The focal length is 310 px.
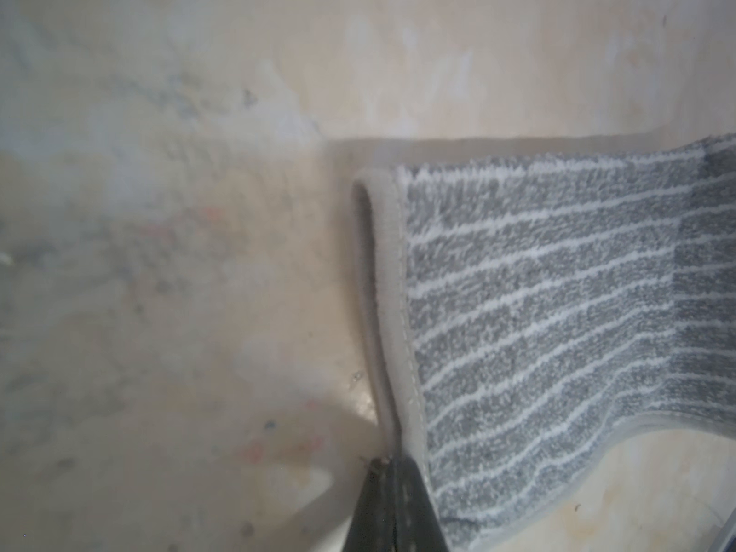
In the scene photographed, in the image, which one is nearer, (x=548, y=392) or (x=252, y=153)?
(x=252, y=153)

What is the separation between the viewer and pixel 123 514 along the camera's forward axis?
0.206 feet

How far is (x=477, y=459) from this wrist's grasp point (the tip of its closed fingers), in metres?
0.034

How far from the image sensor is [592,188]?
103 mm

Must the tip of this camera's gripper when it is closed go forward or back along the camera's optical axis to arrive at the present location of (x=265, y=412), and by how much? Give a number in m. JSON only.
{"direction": "back", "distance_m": 0.021}

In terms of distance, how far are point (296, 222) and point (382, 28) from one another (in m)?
0.049

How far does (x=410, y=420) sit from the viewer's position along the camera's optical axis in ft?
0.279

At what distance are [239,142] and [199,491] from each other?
0.071 m

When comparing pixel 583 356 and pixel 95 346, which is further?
pixel 583 356

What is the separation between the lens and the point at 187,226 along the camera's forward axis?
6.2cm

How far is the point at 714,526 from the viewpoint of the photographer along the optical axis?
25.8cm

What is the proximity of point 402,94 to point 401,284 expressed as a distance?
0.150 ft

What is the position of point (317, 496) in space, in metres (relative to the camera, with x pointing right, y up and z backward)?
(-0.013, -0.055, -0.082)

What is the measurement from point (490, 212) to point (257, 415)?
7.7cm

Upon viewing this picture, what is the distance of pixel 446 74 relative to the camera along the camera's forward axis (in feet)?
0.280

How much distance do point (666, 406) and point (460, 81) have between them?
188 millimetres

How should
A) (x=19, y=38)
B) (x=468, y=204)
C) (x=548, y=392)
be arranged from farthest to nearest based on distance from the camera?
(x=548, y=392), (x=468, y=204), (x=19, y=38)

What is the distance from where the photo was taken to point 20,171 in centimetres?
5.2

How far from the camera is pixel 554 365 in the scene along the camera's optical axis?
4.39 inches

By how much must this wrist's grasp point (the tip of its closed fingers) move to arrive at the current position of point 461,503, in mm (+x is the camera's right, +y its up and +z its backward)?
(28, -19, -7)

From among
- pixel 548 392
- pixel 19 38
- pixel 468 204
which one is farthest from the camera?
pixel 548 392

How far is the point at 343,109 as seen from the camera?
74mm

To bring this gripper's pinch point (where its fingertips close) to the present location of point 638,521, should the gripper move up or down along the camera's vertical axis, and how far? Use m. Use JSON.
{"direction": "down", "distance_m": 0.089}

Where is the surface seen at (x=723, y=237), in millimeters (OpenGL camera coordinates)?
(156, 16, -130)

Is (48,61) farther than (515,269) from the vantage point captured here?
No

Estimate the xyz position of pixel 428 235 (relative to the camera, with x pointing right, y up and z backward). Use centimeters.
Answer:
(1.6, 0.9, -7.8)

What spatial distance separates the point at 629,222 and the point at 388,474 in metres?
0.126
